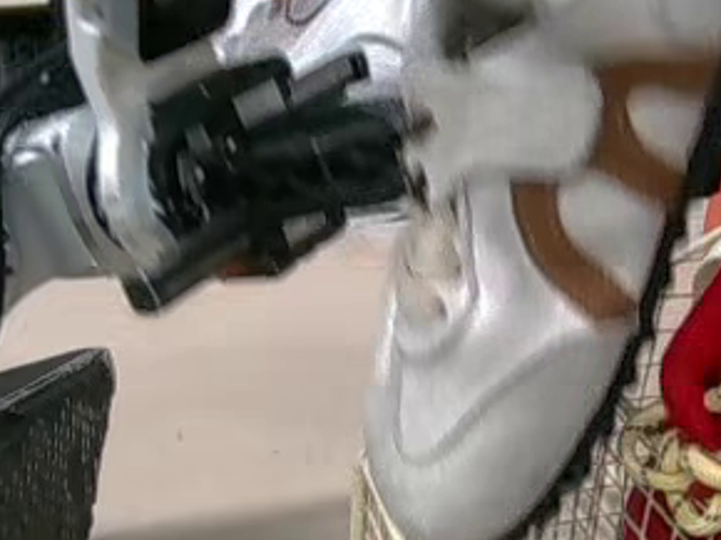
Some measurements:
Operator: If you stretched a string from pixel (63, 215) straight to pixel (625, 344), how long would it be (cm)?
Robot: Roughly 19.2 centimeters in a straight line.
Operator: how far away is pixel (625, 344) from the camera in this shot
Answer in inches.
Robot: About 7.9 inches.
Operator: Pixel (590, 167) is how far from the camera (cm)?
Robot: About 19.7 centimeters from the camera.
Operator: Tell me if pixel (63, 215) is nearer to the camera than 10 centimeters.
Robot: Nope
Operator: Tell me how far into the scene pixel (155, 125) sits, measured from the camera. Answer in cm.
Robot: It's about 28.1 centimeters away.
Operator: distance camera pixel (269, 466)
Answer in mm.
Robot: The camera is 462 millimeters from pixel (269, 466).
